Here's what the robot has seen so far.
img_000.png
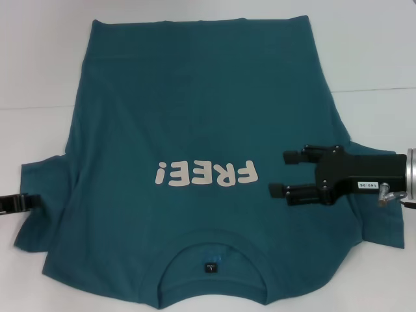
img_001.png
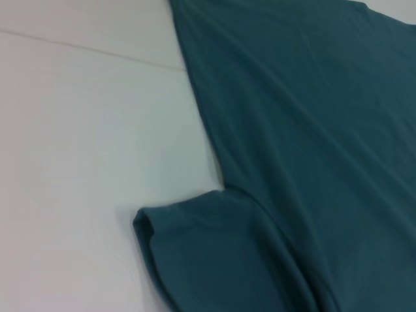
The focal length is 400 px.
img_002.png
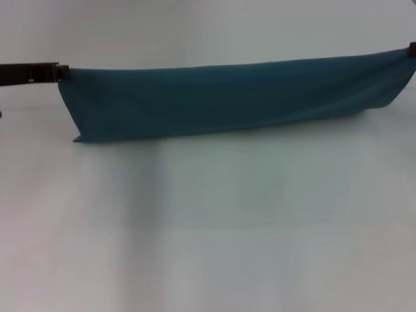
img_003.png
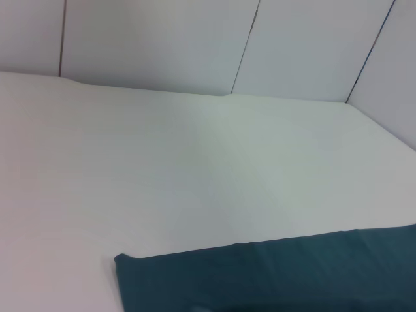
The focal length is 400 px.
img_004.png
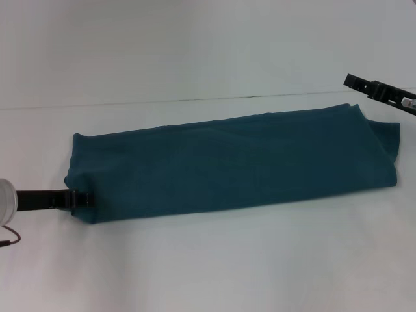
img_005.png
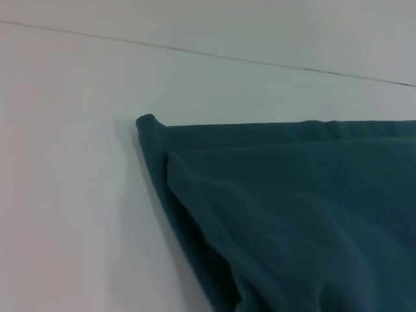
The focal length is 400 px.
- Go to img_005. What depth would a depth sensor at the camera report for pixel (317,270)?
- roughly 23.9 cm
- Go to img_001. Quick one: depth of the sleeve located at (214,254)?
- roughly 24.0 cm
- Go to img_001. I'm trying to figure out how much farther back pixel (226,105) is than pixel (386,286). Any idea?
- roughly 7.2 cm
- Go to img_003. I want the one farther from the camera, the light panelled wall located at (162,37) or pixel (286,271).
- the light panelled wall located at (162,37)
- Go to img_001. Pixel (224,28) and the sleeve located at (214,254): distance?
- roughly 27.5 cm
